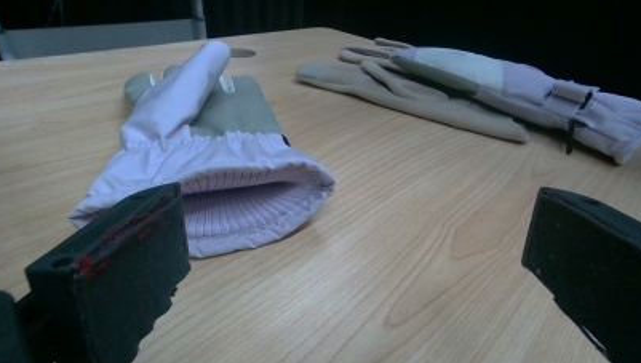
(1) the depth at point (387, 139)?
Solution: 28.8 centimetres from the camera.
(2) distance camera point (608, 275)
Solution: I'd say 6.5 centimetres.
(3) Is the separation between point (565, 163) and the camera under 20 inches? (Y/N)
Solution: Y
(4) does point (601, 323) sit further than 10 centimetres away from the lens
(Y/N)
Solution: N
